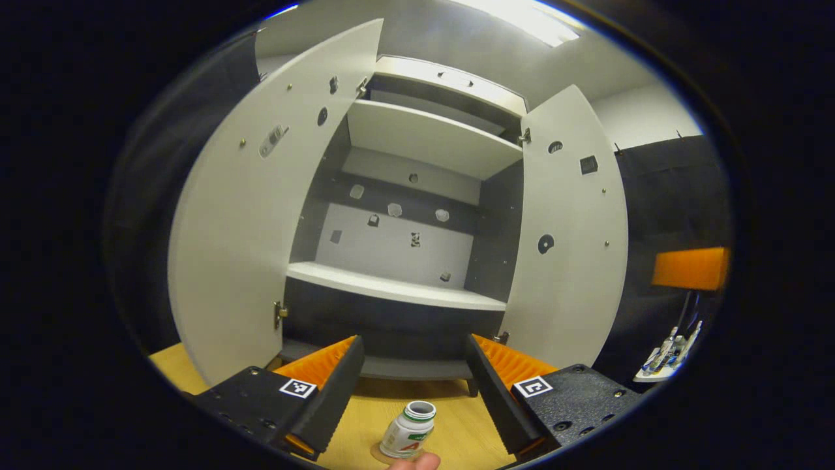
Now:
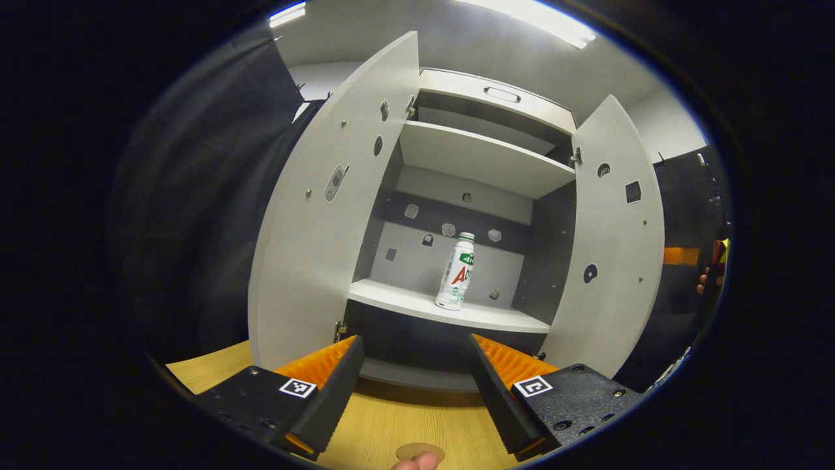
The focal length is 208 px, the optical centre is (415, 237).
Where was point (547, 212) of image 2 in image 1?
[495, 192]
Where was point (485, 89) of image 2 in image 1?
[439, 74]
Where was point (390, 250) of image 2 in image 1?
[335, 232]
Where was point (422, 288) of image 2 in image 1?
[369, 270]
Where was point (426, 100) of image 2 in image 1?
[380, 83]
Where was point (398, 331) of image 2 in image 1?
[348, 318]
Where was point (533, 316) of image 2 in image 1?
[487, 295]
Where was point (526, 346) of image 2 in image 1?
[484, 327]
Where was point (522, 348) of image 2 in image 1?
[481, 328]
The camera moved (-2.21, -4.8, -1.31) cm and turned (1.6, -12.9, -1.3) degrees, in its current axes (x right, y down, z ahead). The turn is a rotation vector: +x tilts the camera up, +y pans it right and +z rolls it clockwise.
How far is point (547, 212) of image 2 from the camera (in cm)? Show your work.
Match in image 1: (495, 192)
Lens distortion: too large to triangulate
Estimated depth ≈ 52.9 cm
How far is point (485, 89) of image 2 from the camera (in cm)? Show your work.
Match in image 1: (439, 74)
Lens distortion: too large to triangulate
Estimated depth ≈ 40.9 cm
